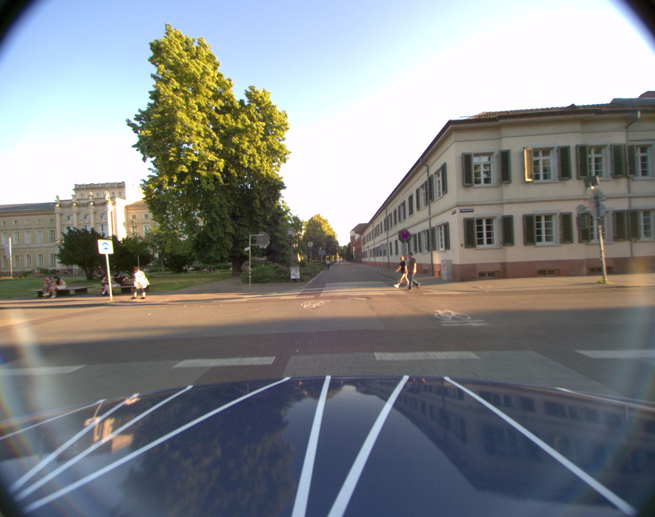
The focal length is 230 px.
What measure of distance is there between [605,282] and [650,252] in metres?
5.29

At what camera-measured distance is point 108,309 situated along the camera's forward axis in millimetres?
10213

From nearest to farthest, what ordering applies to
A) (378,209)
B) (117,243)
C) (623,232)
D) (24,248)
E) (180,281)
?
(623,232)
(180,281)
(117,243)
(378,209)
(24,248)

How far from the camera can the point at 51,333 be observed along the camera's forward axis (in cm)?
627

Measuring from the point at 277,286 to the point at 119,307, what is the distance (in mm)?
8058

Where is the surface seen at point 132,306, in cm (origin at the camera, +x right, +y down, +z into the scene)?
(-935, 214, 1097)

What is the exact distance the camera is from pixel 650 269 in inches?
479

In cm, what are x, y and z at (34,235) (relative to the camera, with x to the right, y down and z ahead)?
(-7867, -692, 6154)

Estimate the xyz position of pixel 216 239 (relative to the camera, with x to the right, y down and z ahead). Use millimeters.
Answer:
(-10046, -1900, 20659)

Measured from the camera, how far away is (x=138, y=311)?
9485mm

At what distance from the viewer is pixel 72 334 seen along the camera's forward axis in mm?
6065

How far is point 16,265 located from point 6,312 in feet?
282

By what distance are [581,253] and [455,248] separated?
6214 millimetres

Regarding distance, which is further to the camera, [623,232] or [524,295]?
[623,232]

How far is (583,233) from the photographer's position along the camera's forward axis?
471 inches

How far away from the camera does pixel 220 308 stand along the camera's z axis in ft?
30.0

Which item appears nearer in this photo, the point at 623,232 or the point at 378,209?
the point at 623,232

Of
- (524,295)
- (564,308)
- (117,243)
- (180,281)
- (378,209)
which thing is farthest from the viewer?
(378,209)

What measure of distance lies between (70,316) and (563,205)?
22.9 meters

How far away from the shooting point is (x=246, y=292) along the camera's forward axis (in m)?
13.3

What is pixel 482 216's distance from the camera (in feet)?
40.3

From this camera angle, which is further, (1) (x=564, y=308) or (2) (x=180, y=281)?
(2) (x=180, y=281)

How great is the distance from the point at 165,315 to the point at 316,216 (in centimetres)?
7118
